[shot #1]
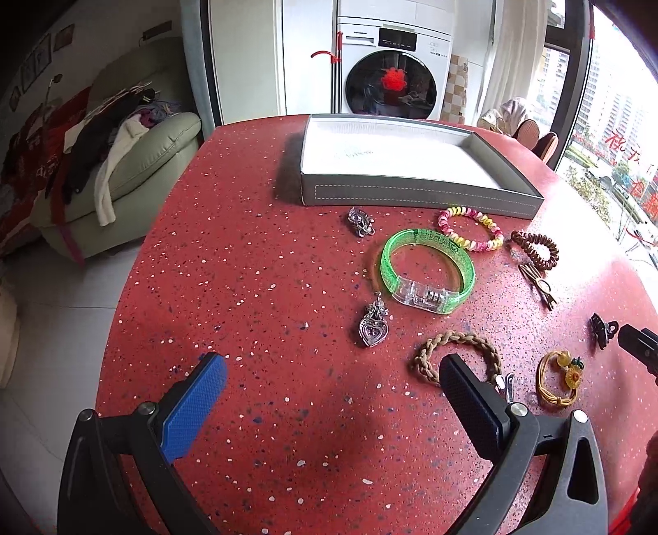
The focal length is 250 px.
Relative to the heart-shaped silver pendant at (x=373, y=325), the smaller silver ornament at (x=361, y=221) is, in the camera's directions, 0.0 cm to the left, 7.9 cm up and 6.0 cm forward.
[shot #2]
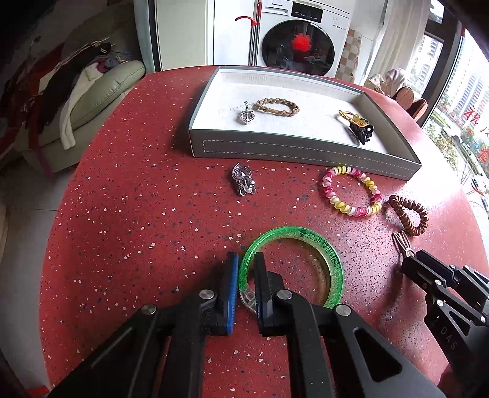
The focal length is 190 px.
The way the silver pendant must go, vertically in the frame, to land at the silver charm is up.
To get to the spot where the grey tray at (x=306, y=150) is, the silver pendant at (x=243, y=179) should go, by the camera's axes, 6.0 cm to the right, 3.1 cm up and 0.6 cm forward.
